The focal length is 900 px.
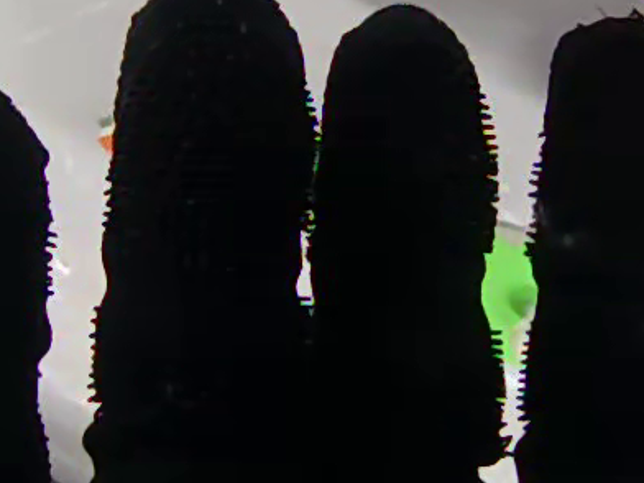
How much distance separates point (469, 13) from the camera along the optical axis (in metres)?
0.129

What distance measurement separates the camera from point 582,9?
0.390ft

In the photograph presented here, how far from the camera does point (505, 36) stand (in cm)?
13.0

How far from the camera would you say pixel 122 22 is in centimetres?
17.2
